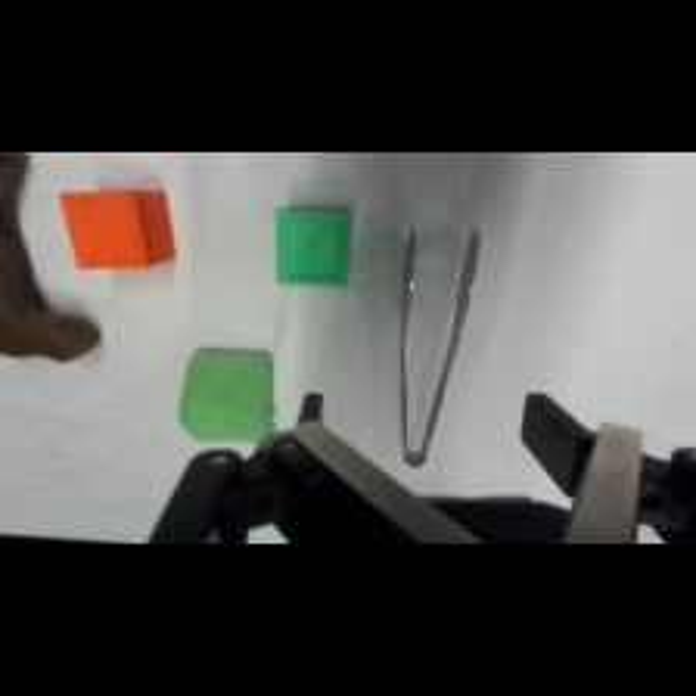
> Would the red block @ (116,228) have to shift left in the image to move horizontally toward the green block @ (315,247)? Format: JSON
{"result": "no"}
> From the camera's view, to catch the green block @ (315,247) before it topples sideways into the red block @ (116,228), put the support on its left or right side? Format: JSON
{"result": "left"}
